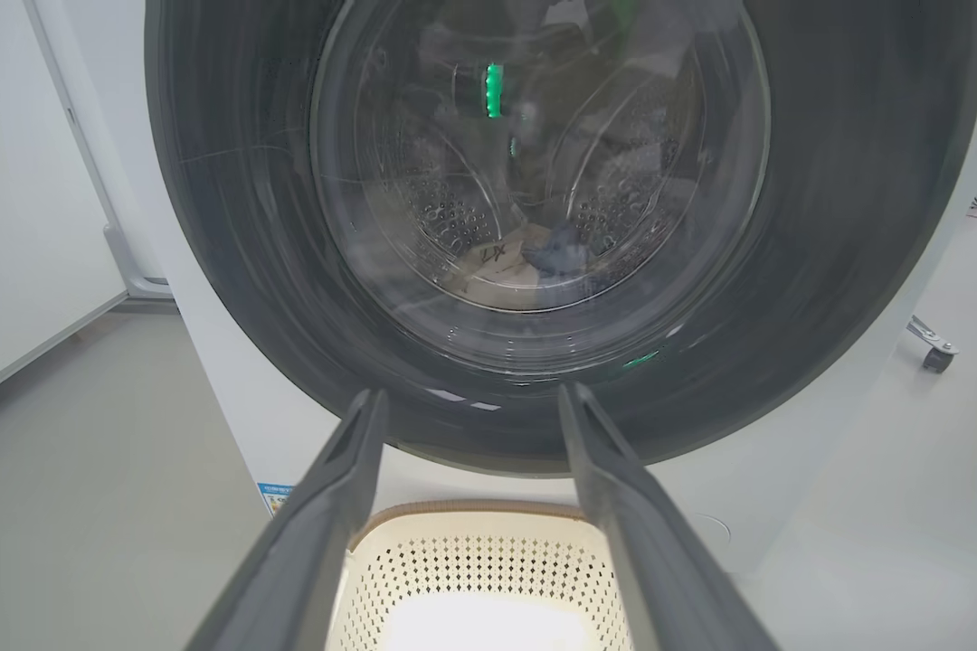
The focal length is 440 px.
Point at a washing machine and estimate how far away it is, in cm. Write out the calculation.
Location: (525, 195)
Edge pixels: (171, 286), (924, 286)
Size in the image = 924 - 171 = 753 px
Physical size: about 59.5 cm
Depth = focal length * physical size / size in the image = 440 * 59.5 / 753 = 34.8 cm
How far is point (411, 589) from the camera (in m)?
0.50
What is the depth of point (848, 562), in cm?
55.1
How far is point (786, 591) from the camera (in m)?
0.52
